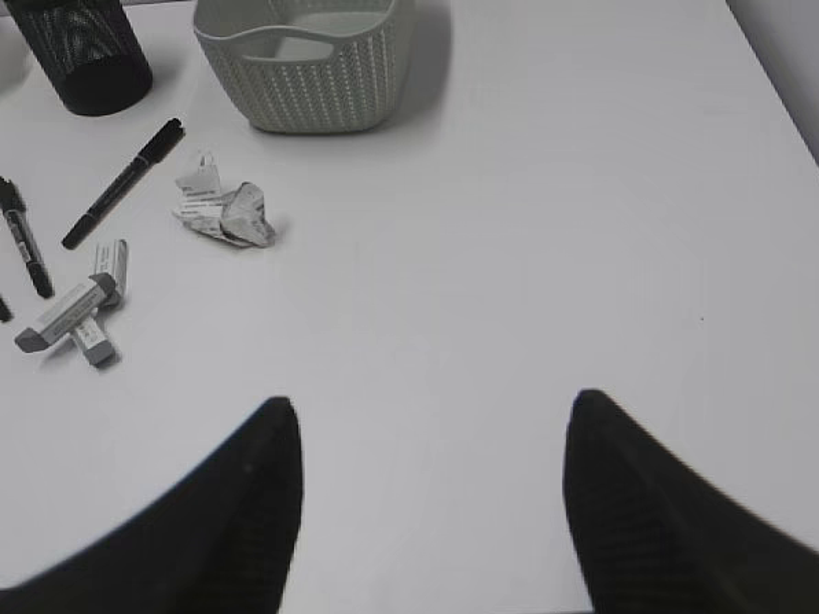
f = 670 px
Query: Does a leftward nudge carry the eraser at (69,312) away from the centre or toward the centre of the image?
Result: away from the centre
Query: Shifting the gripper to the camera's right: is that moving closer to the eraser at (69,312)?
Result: no
